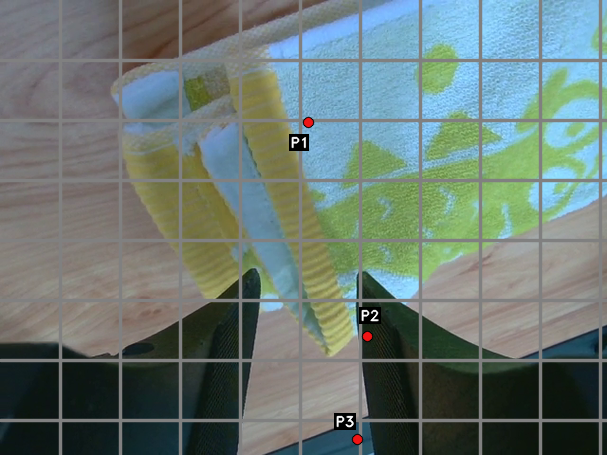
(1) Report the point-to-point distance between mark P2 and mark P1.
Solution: Roughly 7.0 centimeters.
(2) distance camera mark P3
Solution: 40.9 centimeters or so.
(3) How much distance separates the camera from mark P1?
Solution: Roughly 11.7 centimeters.
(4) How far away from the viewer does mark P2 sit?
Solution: The camera is 11.5 centimeters from mark P2.
